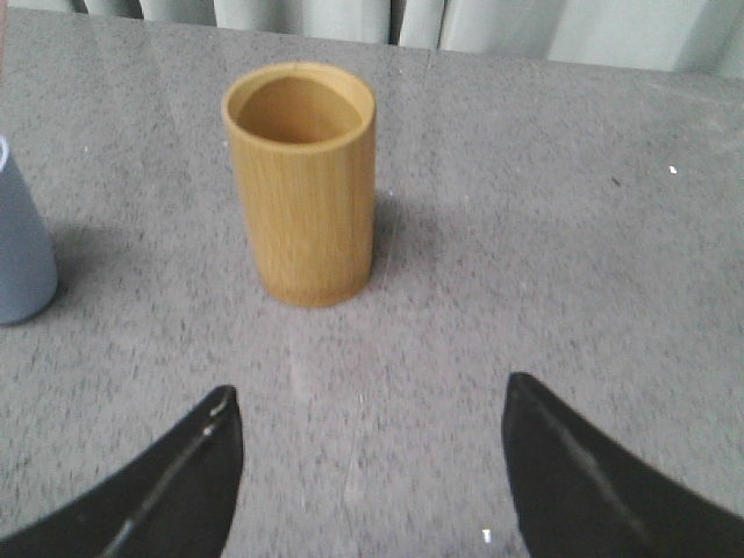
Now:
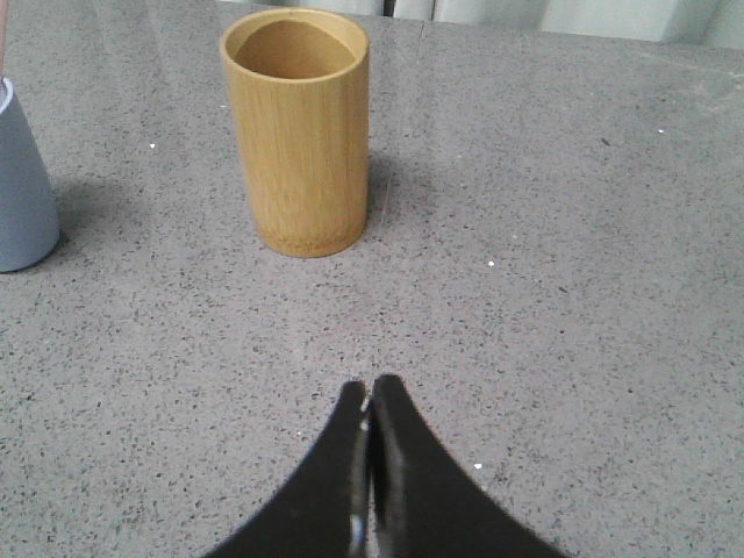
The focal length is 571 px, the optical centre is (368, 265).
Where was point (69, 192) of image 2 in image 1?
[69, 237]
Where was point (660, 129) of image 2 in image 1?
[672, 168]
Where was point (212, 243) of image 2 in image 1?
[213, 293]
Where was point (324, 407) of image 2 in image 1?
[329, 473]
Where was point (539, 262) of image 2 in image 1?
[550, 313]
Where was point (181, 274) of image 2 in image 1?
[182, 327]
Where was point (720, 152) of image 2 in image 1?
[733, 192]
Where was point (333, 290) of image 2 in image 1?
[337, 343]
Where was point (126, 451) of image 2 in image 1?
hidden
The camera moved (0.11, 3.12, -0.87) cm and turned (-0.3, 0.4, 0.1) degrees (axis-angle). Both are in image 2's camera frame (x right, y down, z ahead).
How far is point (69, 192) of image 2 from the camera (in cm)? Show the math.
Same point in image 1: (69, 237)
Lens distortion: small
Without the rotation = (69, 237) rotated by (0.3, -0.4, -0.1) degrees = (64, 234)
Parallax in y = 234 - 192 = 42 px
Pixels from centre = 234 - 265 = -31 px
Depth = (focal length * move down - pixels from centre * move ahead) / parallax = (571 * 3.12 - (-31) * (-0.87)) / 42 = (1781.52 - 26.97) / 42 = 1754.55 / 42 = 41.8 cm
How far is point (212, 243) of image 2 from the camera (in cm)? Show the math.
Same point in image 1: (213, 293)
Lens distortion: small
Without the rotation = (213, 293) rotated by (0.3, -0.4, -0.1) degrees = (209, 290)
Parallax in y = 290 - 243 = 47 px
Pixels from centre = 290 - 265 = 25 px
Depth = (focal length * move down - pixels from centre * move ahead) / parallax = (571 * 3.12 - 25 * (-0.87)) / 47 = (1781.52 - (-21.75)) / 47 = 1803.27 / 47 = 38.4 cm
